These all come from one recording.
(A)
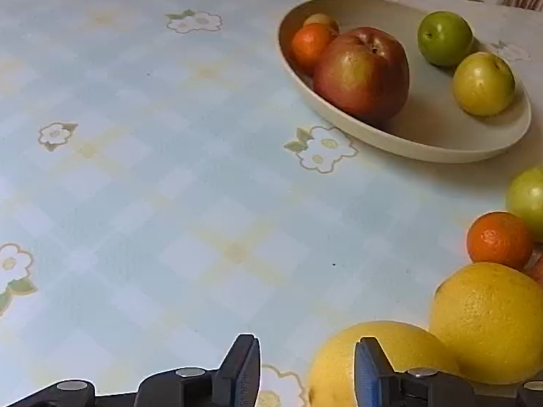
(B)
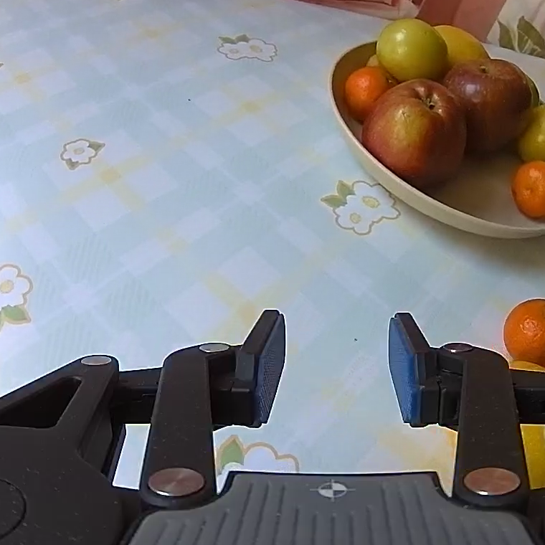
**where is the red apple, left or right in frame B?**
right

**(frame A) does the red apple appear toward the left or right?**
right

